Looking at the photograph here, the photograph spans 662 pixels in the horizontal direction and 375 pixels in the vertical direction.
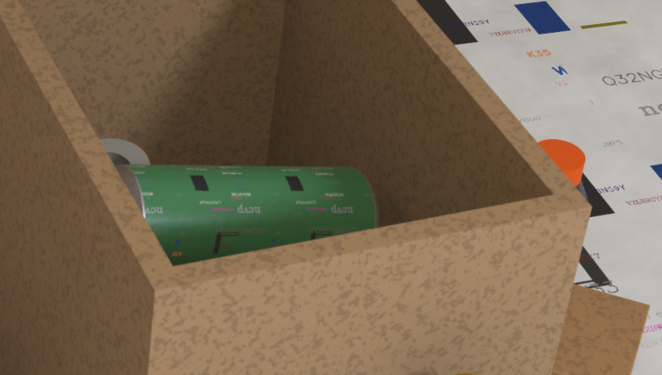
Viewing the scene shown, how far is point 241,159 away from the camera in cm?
115.6

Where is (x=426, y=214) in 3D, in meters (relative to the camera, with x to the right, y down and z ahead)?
(0.047, 0.013, 0.983)

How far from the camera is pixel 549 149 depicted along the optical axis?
3.672ft

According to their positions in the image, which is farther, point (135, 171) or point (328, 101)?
point (328, 101)

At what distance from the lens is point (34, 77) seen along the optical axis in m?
0.891

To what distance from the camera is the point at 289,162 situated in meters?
1.133

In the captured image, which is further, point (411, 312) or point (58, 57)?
point (58, 57)

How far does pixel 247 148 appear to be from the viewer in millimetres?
1153

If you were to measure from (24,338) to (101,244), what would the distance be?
0.531 feet

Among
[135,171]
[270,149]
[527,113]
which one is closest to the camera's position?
[135,171]

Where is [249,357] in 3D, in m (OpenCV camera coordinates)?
(-0.034, 0.070, 0.828)

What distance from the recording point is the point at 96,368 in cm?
87.6

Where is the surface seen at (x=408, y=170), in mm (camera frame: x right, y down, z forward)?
(38, -8, 993)

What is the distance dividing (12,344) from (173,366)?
0.718 feet

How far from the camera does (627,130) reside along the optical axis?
1.312m

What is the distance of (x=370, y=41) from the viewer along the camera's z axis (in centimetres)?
101.0

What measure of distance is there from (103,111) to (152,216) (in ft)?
0.591

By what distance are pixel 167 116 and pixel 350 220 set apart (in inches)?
6.95

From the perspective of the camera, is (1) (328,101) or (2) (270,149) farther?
(2) (270,149)

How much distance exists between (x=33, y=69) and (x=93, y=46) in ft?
0.557

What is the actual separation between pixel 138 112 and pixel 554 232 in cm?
32.1

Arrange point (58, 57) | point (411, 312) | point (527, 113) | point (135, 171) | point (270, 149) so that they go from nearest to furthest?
point (411, 312)
point (135, 171)
point (58, 57)
point (270, 149)
point (527, 113)

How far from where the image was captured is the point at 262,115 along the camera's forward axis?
3.748ft
